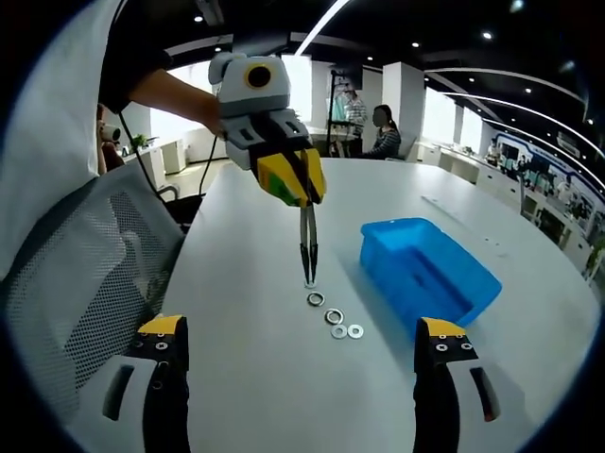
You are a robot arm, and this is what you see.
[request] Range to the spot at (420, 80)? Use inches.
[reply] 114
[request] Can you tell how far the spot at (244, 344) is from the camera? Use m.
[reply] 0.15
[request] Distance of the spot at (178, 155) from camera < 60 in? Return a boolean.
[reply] false
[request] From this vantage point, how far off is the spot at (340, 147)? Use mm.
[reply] 2291
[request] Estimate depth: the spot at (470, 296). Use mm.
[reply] 176
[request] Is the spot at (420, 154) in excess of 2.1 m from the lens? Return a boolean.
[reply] true
